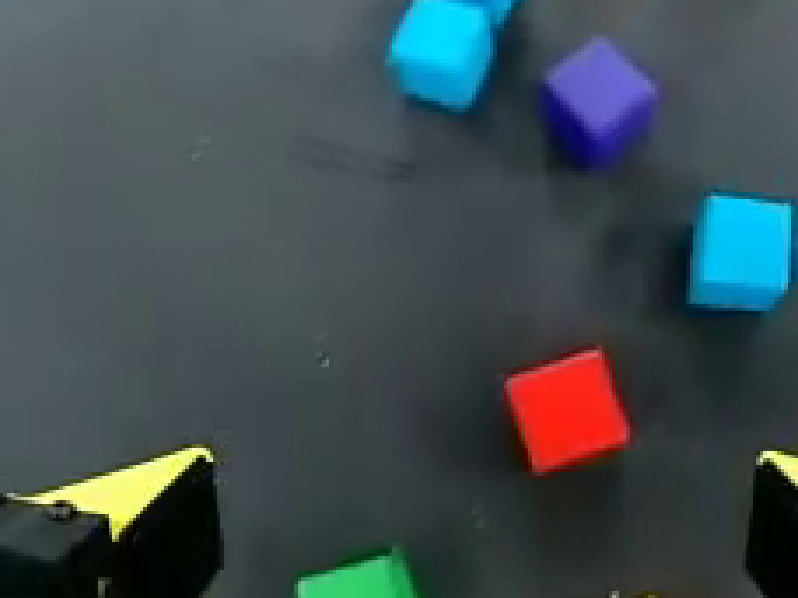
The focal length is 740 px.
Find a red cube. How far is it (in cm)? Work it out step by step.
Position in the image: (568, 407)
Edge pixels: (520, 427), (617, 395)
Span in the image = sqrt((617 - 520)**2 + (427 - 395)**2) = 102 px
Physical span ~ 3.1 cm
Distance = focal length * physical span / span in the image = 740 * 3.1 / 102 = 22.5 cm
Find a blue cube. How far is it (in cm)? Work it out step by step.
Position in the image: (740, 264)
Edge pixels: (736, 308), (747, 197)
Span in the image = sqrt((747 - 736)**2 + (308 - 197)**2) = 112 px
Physical span ~ 3.7 cm
Distance = focal length * physical span / span in the image = 740 * 3.7 / 112 = 24.4 cm
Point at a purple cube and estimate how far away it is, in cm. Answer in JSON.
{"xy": [600, 99], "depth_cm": 25.9}
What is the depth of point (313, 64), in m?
0.316
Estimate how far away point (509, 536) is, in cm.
23.0
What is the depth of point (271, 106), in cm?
31.0
